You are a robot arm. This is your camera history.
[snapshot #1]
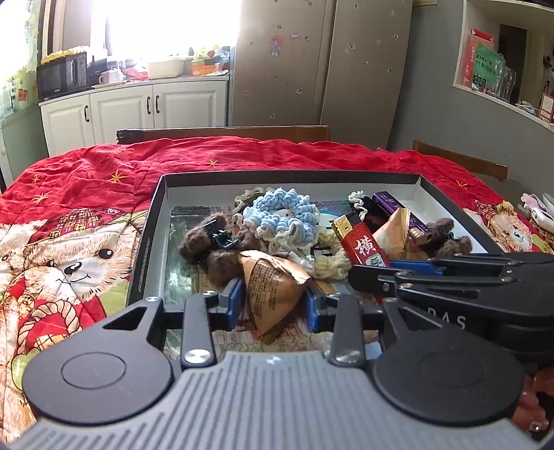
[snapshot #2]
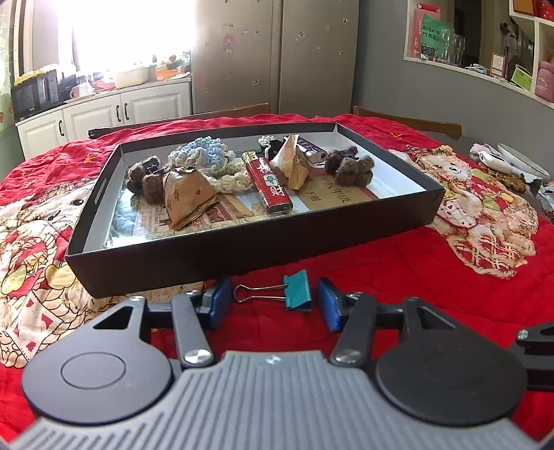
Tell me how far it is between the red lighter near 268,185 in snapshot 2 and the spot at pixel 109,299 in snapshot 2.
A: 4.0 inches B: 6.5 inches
B
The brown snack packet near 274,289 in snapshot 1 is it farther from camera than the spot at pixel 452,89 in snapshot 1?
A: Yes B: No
B
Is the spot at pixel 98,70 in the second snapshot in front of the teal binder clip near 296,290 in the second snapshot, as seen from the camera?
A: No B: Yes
A
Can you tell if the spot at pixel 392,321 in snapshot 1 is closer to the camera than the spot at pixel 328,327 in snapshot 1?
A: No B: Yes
B
